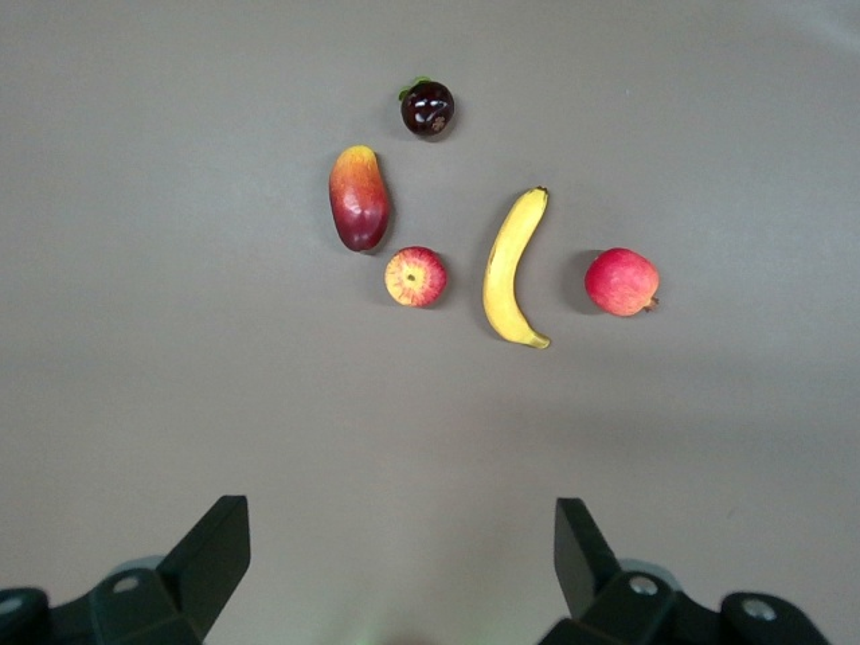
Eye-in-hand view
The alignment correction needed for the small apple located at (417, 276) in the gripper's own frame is 0.4 in to the left and 3.3 in up.
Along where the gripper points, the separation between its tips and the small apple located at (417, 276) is 17.1 in.
